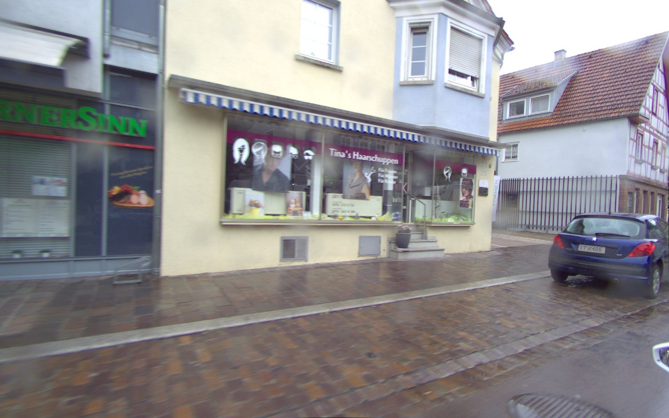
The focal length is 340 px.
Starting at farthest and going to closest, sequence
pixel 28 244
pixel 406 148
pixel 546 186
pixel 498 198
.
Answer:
pixel 498 198 > pixel 546 186 > pixel 406 148 > pixel 28 244

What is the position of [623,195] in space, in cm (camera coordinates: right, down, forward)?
(1417, -74, 1700)

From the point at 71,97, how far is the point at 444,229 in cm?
907

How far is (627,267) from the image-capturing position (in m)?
6.17

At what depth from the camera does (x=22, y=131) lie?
5.50 m

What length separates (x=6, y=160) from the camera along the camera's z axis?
5.52 m

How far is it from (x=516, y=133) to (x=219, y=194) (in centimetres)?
1915

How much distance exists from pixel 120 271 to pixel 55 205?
4.76ft

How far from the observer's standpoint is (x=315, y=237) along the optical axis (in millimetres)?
7837

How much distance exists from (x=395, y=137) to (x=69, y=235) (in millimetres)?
7055

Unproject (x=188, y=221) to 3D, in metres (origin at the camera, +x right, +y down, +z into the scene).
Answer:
(-2.80, 0.17, 6.46)

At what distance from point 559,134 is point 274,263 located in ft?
59.3

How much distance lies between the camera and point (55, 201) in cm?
576

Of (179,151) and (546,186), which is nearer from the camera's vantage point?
(179,151)

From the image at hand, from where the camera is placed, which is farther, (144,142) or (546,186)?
(546,186)

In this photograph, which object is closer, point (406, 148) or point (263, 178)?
point (263, 178)

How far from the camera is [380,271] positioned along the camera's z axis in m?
8.82

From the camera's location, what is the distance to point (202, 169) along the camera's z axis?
6.53 metres

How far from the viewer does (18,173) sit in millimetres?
5616

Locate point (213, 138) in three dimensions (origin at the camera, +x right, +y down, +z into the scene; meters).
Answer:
(-2.37, -1.36, 6.60)

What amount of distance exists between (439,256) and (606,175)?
13419 millimetres

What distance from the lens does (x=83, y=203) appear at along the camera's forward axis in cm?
594

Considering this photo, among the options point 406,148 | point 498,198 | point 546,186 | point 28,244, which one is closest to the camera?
point 28,244
